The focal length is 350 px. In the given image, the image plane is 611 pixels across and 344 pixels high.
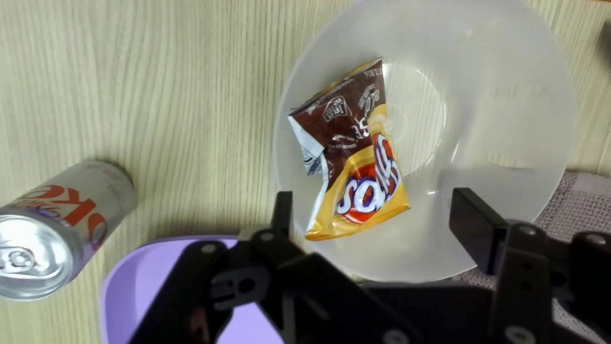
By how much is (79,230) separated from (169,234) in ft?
0.351

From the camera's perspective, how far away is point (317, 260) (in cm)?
9.9

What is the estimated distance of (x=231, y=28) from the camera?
26.5 cm

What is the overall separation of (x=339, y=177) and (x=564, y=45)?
239 mm

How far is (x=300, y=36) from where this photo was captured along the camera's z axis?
0.892 feet

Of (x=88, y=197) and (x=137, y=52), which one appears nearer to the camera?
(x=88, y=197)

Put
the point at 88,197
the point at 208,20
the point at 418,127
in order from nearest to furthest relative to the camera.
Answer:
the point at 88,197, the point at 208,20, the point at 418,127

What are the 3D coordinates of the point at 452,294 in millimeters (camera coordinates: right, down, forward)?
(39, 33, 94)

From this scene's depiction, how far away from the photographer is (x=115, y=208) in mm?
257

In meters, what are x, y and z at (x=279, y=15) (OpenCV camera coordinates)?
(-0.022, -0.119, 0.266)

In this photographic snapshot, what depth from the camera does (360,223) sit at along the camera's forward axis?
253 mm

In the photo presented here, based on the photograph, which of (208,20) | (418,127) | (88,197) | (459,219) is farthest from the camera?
(418,127)

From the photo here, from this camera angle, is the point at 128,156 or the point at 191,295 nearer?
the point at 191,295

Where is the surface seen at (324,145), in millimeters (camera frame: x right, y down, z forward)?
(10, -17, 222)

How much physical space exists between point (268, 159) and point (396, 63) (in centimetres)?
13.2

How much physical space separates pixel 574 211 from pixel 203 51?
0.371 meters

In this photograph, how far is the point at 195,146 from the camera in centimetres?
29.0

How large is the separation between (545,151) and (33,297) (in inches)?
13.80

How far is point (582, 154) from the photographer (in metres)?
0.336

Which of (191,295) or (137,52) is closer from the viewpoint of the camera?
(191,295)

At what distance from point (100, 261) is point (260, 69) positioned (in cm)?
22.1

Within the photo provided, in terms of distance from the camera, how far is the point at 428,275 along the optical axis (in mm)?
267

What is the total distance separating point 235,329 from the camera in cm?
35.5
